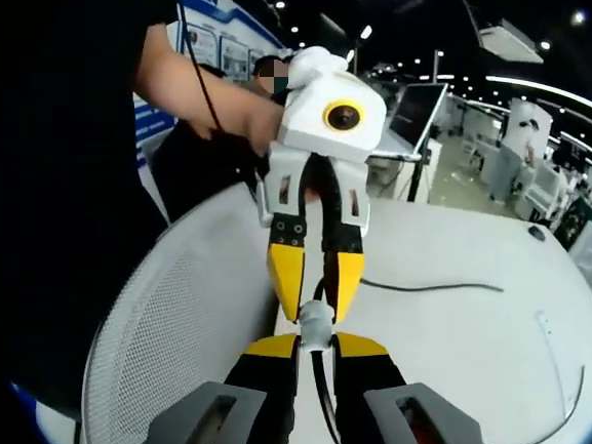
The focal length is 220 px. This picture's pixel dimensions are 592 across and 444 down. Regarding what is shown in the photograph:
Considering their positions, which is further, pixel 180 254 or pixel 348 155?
pixel 180 254

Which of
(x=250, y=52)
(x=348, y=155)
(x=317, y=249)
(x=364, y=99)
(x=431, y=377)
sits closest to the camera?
(x=364, y=99)

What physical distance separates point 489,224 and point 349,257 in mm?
728

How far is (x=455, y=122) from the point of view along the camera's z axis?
372.7 cm

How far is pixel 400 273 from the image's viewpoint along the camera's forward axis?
372 mm

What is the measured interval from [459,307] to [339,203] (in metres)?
0.339

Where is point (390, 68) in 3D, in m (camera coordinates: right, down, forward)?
(1.982, -3.392, 3.522)

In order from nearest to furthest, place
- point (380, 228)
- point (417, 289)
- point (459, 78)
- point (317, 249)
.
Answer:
point (417, 289) < point (317, 249) < point (380, 228) < point (459, 78)

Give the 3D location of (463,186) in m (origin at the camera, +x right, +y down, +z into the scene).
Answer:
(2.737, -0.626, 2.770)

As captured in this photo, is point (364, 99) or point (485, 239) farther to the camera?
point (485, 239)

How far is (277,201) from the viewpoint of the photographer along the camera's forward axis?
152 mm

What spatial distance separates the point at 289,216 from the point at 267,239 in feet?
0.813

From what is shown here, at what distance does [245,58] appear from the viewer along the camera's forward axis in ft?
7.015

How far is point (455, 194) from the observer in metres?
2.508

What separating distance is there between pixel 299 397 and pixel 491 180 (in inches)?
164.12

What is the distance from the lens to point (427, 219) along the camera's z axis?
528 mm

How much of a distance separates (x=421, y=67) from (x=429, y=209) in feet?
15.996

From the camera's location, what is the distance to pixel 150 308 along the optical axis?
0.585ft

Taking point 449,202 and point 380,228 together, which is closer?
point 380,228

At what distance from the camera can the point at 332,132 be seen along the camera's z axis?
0.139m

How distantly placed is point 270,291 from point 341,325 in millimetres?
133

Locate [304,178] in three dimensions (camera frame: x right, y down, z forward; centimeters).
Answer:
(0.7, -3.5, 17.4)

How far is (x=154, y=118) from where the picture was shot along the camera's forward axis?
45.63 inches
